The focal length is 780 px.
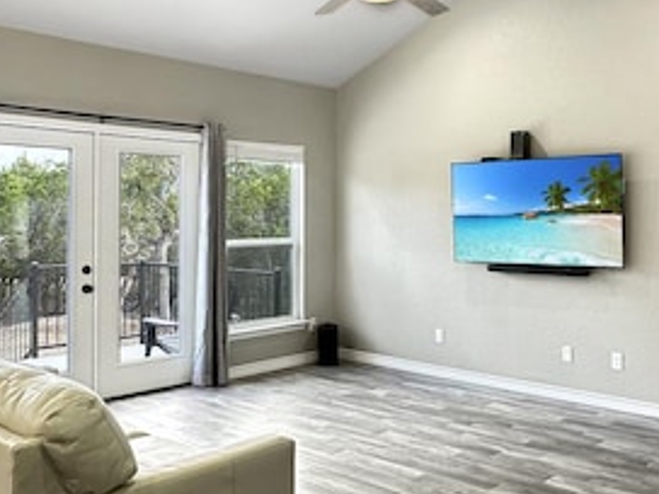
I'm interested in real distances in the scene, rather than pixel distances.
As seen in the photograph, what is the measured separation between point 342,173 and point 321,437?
10.4ft

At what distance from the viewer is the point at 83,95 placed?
598cm

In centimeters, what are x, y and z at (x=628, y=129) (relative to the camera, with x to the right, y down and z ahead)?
(220, -87, 551)

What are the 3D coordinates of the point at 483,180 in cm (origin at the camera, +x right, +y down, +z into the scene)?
(127, -55, 625)

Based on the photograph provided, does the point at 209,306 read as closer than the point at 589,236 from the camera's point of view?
No

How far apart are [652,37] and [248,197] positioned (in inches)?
147

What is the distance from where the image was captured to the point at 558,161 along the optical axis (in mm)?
5761

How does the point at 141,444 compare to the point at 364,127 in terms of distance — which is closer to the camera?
the point at 141,444

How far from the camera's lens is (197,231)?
6732mm

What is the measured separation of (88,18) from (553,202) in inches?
145

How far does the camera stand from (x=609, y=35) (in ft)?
18.2

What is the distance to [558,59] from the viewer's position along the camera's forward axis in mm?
5871

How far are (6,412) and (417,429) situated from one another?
343 cm

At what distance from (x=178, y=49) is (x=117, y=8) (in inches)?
33.3

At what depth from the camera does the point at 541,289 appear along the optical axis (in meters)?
6.10

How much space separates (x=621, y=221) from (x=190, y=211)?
3.53 meters

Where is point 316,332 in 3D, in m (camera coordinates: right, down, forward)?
(-0.11, 0.81, 7.70)

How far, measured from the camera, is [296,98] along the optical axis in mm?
7404

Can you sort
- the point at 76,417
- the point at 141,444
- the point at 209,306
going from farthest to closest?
the point at 209,306 > the point at 141,444 > the point at 76,417

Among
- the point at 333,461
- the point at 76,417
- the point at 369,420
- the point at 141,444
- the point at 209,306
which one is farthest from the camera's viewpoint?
the point at 209,306

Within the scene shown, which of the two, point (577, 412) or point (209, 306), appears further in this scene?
point (209, 306)

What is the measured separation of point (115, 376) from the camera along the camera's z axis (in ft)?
20.9

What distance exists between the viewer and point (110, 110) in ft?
20.1
